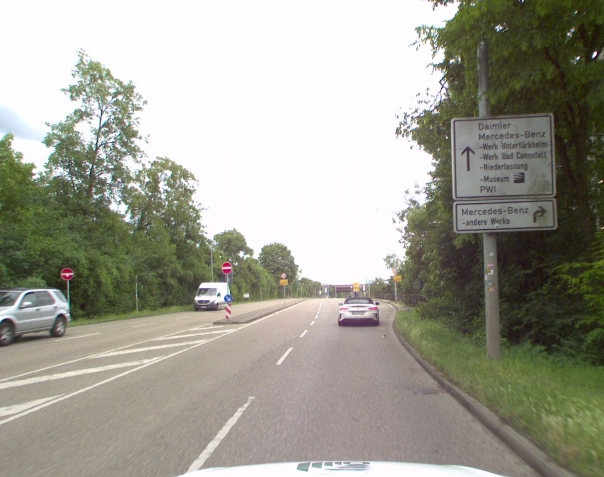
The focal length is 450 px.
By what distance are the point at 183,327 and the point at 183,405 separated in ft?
41.4

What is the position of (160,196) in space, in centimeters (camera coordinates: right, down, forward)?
(-1298, -364, 4325)

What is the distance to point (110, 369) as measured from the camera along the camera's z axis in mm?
8810

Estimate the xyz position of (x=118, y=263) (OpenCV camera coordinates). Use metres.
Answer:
(-11.54, 1.70, 29.23)

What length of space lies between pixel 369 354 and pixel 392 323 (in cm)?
851

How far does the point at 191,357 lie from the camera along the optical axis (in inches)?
399

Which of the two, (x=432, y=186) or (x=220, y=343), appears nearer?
(x=220, y=343)

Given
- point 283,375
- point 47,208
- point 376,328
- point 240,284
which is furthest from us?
point 240,284

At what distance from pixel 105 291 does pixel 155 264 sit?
24.4 ft

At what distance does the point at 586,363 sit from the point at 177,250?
40.6 meters

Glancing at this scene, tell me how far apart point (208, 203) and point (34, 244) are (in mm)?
28910

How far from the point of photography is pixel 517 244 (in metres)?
11.4

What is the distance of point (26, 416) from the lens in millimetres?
5578

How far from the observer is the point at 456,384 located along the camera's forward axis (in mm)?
6285

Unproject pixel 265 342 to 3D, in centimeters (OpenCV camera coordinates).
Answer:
(-103, 299, 1273)

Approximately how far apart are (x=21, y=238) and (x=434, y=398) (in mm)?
22126

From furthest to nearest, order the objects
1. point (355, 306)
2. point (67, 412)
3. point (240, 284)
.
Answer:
1. point (240, 284)
2. point (355, 306)
3. point (67, 412)

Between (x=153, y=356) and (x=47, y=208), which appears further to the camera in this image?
(x=47, y=208)

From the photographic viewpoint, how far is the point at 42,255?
22250 millimetres

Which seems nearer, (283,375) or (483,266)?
(283,375)

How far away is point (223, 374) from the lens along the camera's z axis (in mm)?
8059

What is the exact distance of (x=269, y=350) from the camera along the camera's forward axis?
11029 millimetres

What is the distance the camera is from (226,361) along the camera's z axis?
9.53 metres
